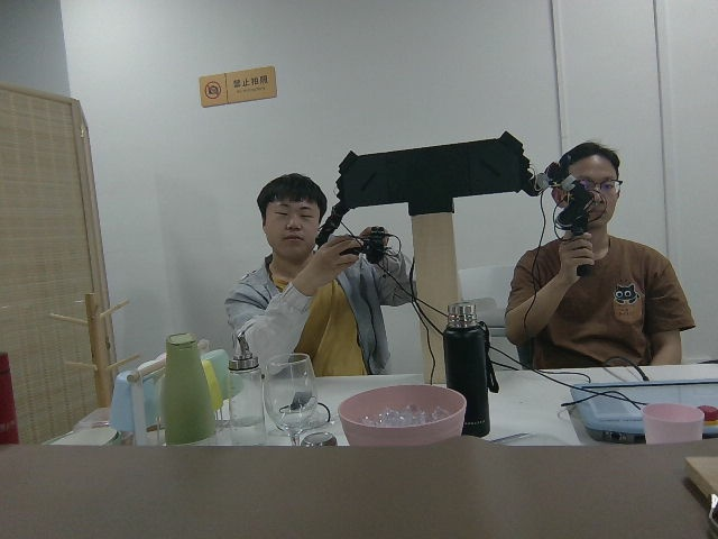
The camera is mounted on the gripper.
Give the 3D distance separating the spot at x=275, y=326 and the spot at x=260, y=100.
5.5 ft
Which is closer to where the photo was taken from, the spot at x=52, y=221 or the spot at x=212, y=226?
the spot at x=52, y=221
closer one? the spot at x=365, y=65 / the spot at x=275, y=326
the spot at x=275, y=326
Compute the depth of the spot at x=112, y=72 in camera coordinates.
8.9 ft
